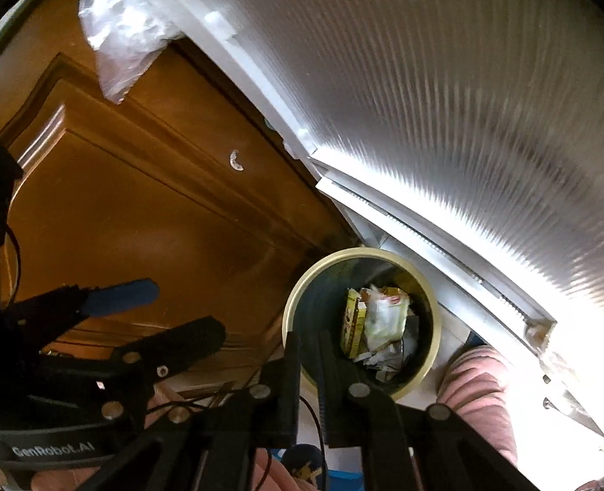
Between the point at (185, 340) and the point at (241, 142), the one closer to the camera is the point at (185, 340).
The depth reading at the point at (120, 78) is 12.5 cm.
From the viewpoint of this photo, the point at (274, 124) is 19.7 cm away.
